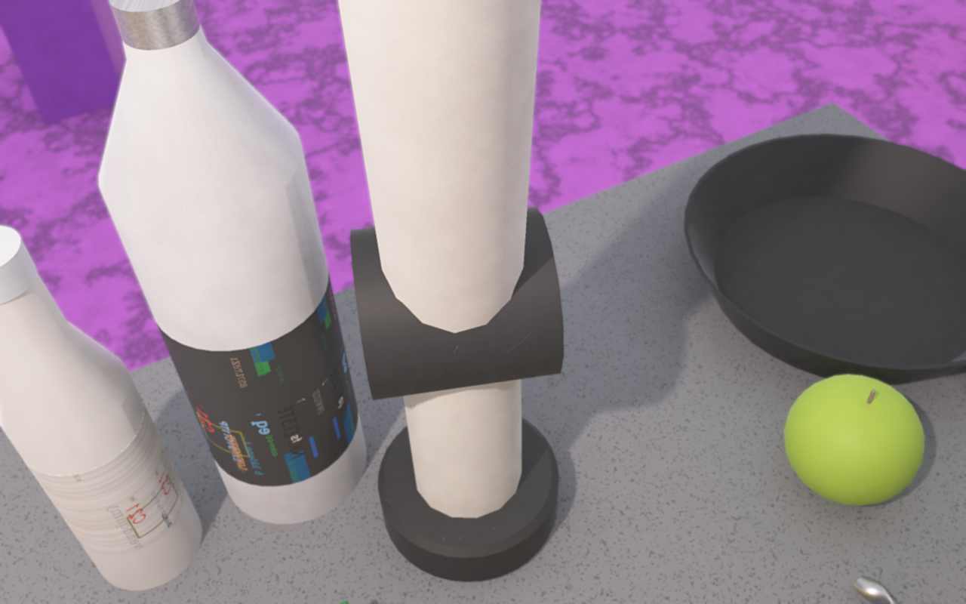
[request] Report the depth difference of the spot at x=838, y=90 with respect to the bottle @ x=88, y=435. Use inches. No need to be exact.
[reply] Roughly 81 inches
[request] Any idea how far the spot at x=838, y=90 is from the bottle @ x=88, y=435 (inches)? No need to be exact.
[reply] Roughly 96 inches
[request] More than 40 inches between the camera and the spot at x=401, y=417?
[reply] No
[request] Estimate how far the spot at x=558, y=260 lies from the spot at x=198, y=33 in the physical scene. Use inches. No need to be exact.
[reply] Roughly 15 inches
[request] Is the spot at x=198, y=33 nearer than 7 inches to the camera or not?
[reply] No
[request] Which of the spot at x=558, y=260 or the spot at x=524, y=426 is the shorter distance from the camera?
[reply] The spot at x=524, y=426
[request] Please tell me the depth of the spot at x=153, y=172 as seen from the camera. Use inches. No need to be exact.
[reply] Roughly 14 inches
